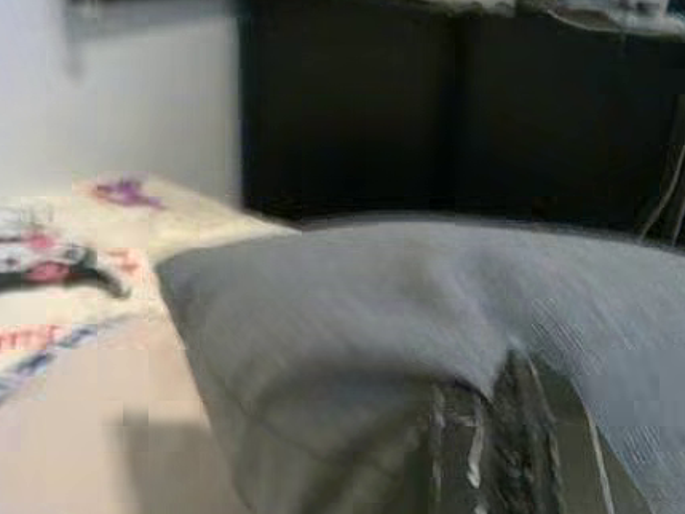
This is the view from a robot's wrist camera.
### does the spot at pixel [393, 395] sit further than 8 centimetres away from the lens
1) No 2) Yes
2

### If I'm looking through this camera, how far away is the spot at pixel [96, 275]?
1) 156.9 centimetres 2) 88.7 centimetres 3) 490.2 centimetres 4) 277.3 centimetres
2

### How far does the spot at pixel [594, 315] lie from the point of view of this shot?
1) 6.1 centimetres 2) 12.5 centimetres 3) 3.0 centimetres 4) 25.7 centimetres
2

